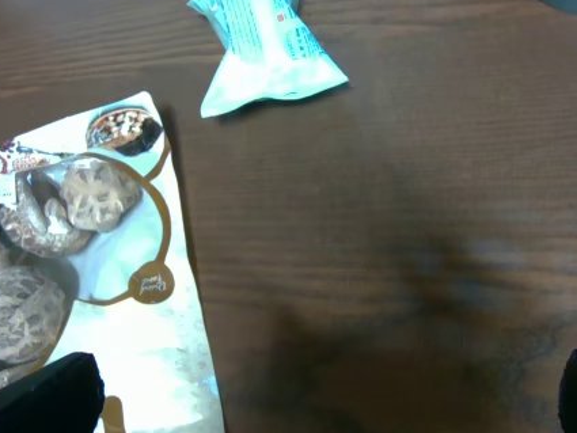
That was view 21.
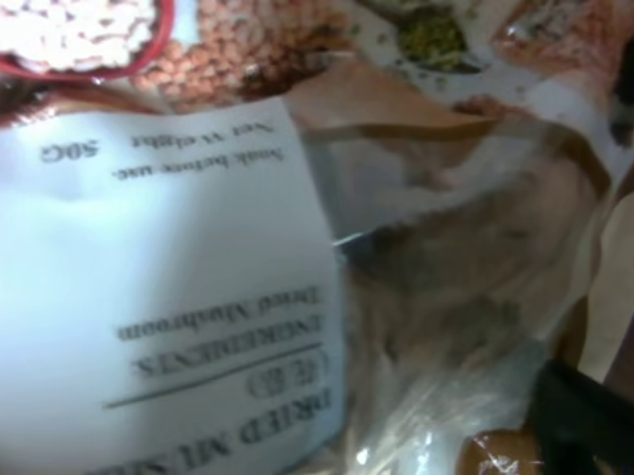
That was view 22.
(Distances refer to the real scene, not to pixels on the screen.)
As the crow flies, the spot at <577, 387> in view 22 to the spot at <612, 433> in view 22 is 1.0 cm.
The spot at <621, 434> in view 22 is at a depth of 6.4 cm.
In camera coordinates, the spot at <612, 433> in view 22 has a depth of 6.6 cm.
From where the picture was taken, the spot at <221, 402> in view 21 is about 20.1 cm away.
